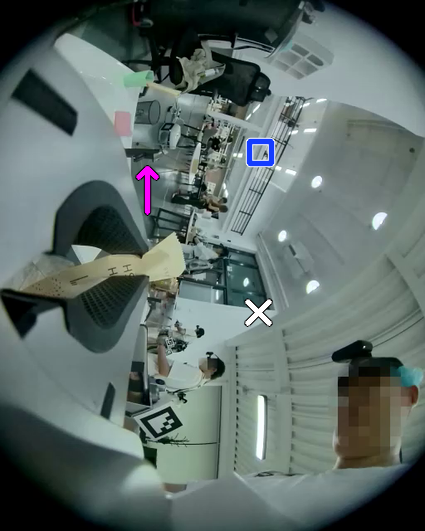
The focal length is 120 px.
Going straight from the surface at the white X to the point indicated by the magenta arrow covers 5.41 metres.
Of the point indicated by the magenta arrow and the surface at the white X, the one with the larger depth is the surface at the white X.
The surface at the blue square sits 4.54 metres from the camera.
